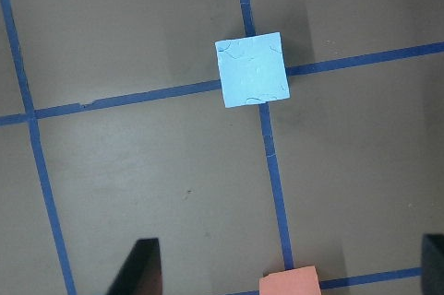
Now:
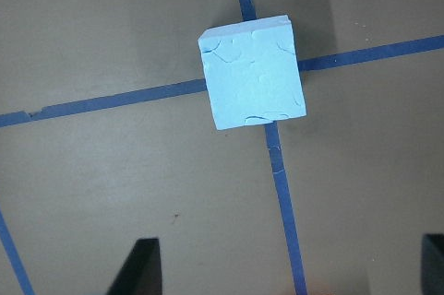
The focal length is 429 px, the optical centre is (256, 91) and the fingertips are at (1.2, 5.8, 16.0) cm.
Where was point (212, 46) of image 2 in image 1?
[224, 46]
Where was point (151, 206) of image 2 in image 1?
[170, 182]
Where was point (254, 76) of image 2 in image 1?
[253, 68]
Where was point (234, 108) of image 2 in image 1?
[239, 91]
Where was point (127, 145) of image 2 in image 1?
[155, 131]
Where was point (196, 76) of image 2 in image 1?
[210, 78]
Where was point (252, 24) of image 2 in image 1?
[252, 36]
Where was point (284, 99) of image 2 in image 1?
[274, 85]
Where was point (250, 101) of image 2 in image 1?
[250, 86]
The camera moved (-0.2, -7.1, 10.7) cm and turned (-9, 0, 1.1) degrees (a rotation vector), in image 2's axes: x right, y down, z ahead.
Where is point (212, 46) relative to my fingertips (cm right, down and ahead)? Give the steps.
Same point in image 1: (224, 46)
Lens distortion: small
Corrected for the turn = (224, 46) rotated by (9, 0, -1.1) degrees = (222, -23)
Parallax in y = -23 - 46 = -69 px
Pixels from centre = -23 - 91 = -114 px
Depth = (focal length * move down - pixels from centre * move ahead) / parallax = (429 * (-7.1) - (-114) * 10.7) / (-69) = (-3045.9 - (-1219.8)) / (-69) = -1826.1 / (-69) = 26.5 cm
Right of the camera = (x - centre x) * depth / focal length = (212 - 256) * 26.5 / 429 = -2.7 cm
Down from the camera = (y - centre y) * depth / focal length = (46 - 91) * 26.5 / 429 = -2.8 cm
Offset = (right, down, depth) - fingertips = (-2.7, -2.8, 26.5) - (1.2, 5.8, 16.0) = (-3.9, -8.6, 10.5) cm
Between the fingers? no
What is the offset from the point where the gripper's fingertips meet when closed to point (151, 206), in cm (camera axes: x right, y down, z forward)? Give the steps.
Same point in image 1: (170, 182)
Lens distortion: small
Corrected for the turn = (170, 182) rotated by (9, 0, -1.1) degrees = (173, 115)
Parallax in y = 115 - 206 = -91 px
Pixels from centre = 115 - 91 = 24 px
Depth = (focal length * move down - pixels from centre * move ahead) / parallax = (429 * (-7.1) - 24 * 10.7) / (-91) = (-3045.9 - 256.8) / (-91) = -3302.7 / (-91) = 36.3 cm
Right of the camera = (x - centre x) * depth / focal length = (151 - 256) * 36.3 / 429 = -8.9 cm
Down from the camera = (y - centre y) * depth / focal length = (206 - 91) * 36.3 / 429 = 9.7 cm
Offset = (right, down, depth) - fingertips = (-8.9, 9.7, 36.3) - (1.2, 5.8, 16.0) = (-10.1, 3.9, 20.3) cm
Between the fingers? no
